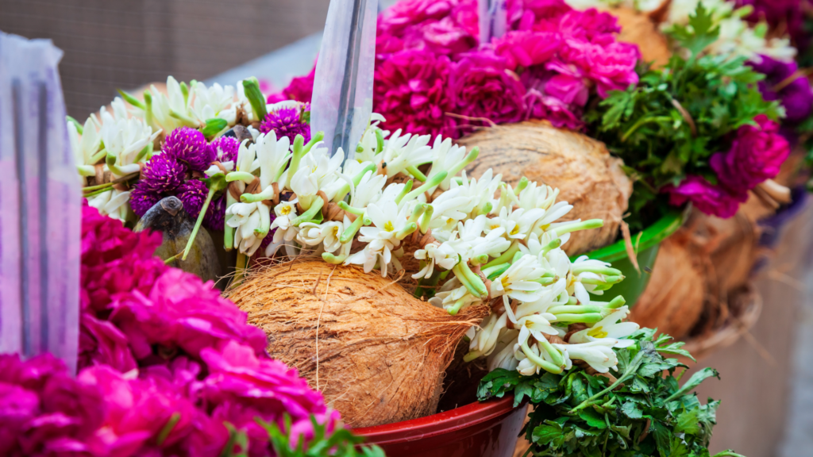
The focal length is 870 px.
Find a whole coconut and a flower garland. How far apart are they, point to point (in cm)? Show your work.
Whole coconut: at (356, 337), depth ≈ 46.0 cm
Flower garland: at (434, 237), depth ≈ 49.1 cm
Offset across the image ≈ 6.8 cm
Depth offset = 49.1 - 46.0 = 3.1 cm
Straight-line distance = √(offset across the image² + depth offset²) = √(6.8² + 3.1²) = 7.5 cm
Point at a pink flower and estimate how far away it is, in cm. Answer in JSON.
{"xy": [182, 317], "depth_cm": 37.9}
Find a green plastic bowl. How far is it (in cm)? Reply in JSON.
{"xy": [642, 255], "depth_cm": 70.9}
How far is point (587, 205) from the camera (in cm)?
65.9
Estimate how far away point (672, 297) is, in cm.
97.3
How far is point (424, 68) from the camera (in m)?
0.671
